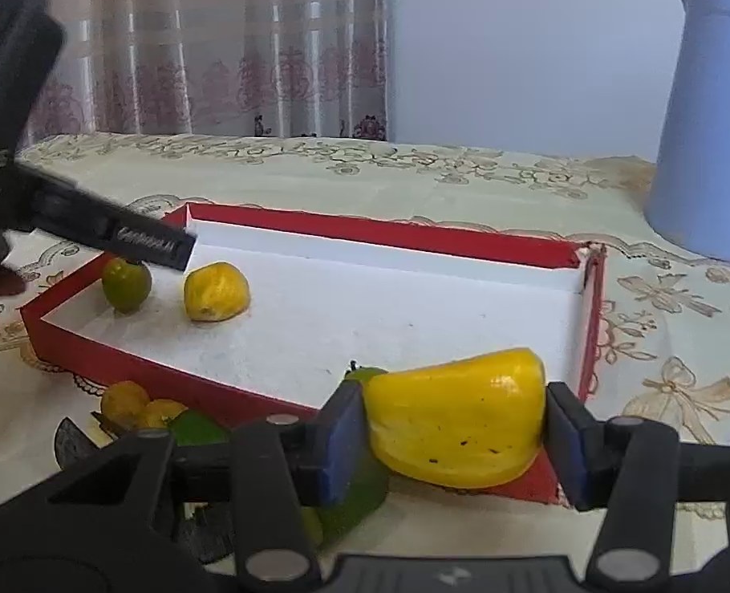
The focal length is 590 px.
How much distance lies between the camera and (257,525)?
0.225 feet

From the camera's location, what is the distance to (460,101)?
132.8 cm

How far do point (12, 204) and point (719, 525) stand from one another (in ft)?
0.999

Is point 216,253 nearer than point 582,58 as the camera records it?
Yes

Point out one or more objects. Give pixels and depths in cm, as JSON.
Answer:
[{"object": "yellow fruit", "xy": [460, 418], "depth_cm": 12.3}, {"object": "red tray", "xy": [391, 229], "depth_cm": 41.4}]

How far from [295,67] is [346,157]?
2.483 ft

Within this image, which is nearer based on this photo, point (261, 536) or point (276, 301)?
point (261, 536)

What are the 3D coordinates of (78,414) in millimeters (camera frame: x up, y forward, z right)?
(-65, 295, -157)

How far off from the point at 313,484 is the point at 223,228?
39.3 cm

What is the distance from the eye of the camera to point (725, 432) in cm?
25.5

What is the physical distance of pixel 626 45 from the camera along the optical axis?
3.337 ft

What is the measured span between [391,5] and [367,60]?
0.153 meters

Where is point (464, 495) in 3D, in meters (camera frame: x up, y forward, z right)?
(-0.085, 0.243, 0.040)

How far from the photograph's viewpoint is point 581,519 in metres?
0.224

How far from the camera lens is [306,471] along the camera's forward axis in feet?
0.304

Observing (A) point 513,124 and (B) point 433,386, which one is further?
(A) point 513,124

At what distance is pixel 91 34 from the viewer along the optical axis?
37.30 inches

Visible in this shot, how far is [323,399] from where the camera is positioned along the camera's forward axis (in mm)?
305
